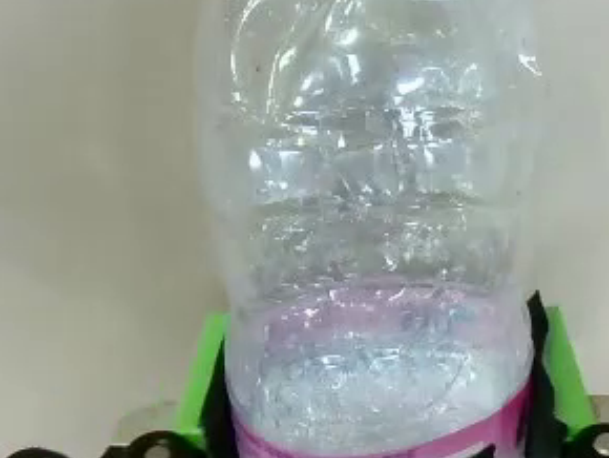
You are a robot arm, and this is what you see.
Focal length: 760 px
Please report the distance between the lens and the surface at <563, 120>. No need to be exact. 143 mm from the camera.
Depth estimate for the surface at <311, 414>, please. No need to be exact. Roughly 114 mm.
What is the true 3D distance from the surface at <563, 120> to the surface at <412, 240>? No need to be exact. They're about 49 mm apart.
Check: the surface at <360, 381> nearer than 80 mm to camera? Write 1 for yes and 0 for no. 0
